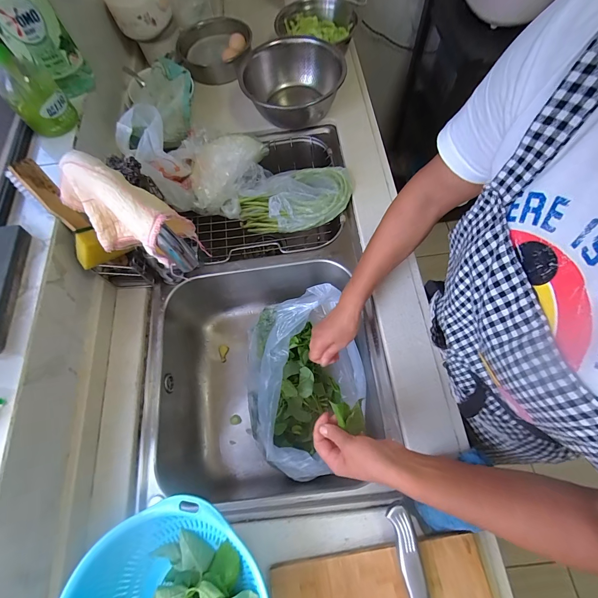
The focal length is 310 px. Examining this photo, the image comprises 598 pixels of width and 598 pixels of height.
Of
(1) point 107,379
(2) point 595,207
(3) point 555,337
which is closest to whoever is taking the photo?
(2) point 595,207

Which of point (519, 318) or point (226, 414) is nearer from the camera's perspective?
point (519, 318)

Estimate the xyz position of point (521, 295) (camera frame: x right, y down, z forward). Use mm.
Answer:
(185, -3, 261)

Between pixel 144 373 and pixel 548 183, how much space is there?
62.4 centimetres

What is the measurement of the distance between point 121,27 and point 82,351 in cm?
87.1

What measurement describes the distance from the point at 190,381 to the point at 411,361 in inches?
19.11

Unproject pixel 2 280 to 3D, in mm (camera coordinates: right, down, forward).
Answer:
(-432, -27, 459)

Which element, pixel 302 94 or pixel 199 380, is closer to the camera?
pixel 199 380

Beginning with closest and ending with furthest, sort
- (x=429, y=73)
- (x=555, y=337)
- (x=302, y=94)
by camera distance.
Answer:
(x=555, y=337) → (x=302, y=94) → (x=429, y=73)

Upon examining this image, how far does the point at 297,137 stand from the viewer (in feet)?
2.58

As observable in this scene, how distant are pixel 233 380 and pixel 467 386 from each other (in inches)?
20.09

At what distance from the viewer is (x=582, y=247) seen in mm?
216

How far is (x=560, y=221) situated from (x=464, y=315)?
145 mm

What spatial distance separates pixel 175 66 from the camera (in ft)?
2.56

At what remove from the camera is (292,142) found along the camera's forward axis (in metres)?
0.79

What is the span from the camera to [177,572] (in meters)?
0.43

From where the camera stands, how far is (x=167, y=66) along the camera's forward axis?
775 millimetres

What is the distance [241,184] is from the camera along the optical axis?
74.1 centimetres

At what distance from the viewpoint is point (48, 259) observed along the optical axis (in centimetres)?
49.0

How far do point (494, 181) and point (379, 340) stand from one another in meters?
0.35

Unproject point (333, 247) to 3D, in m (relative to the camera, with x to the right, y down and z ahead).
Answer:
(0.072, -0.108, 0.653)

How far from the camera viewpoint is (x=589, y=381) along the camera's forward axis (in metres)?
0.22

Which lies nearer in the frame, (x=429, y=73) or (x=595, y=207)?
(x=595, y=207)
